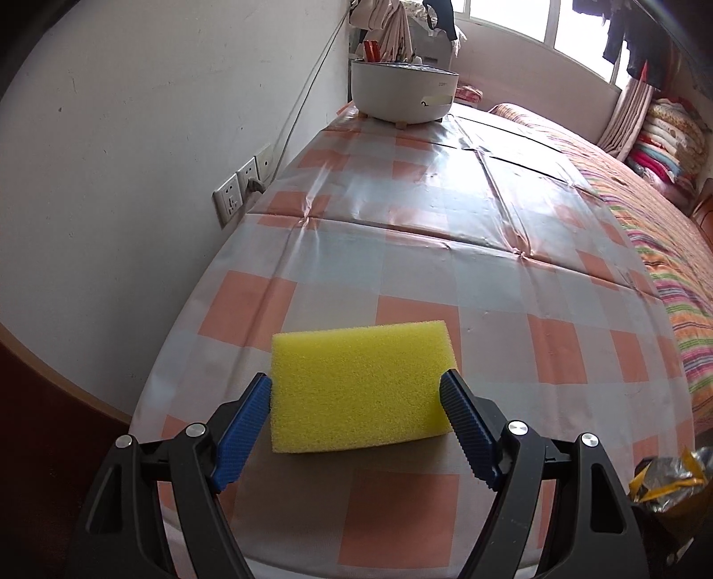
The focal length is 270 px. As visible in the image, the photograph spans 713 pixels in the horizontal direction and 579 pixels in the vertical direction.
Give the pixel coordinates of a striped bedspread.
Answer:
[660,232]

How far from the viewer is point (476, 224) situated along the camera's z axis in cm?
24.2

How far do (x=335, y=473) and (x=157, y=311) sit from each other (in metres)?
0.417

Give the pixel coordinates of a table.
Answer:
(446,250)

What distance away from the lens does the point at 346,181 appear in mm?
273

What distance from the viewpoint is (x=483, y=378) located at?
0.150 meters

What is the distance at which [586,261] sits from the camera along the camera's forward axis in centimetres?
22.7

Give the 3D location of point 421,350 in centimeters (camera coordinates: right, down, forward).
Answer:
(3.2, 2.4, 13.1)

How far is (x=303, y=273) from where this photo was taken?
0.633 ft

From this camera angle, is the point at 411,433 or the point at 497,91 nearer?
the point at 411,433

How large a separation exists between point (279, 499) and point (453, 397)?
9.8 cm

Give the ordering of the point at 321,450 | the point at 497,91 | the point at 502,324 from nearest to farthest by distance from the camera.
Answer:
the point at 321,450 → the point at 502,324 → the point at 497,91

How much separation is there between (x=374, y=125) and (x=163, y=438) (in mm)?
505

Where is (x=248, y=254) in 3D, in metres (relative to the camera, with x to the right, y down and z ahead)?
(-0.085, -0.038, 0.202)

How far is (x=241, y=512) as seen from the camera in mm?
99

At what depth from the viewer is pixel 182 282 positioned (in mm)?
427

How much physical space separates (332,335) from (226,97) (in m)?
0.539

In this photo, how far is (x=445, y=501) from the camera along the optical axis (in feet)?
0.355

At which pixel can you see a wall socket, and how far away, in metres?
(241, 187), 0.542 metres

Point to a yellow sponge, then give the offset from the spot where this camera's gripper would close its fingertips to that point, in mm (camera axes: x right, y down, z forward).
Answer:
(361, 385), offset (3, 3, -9)
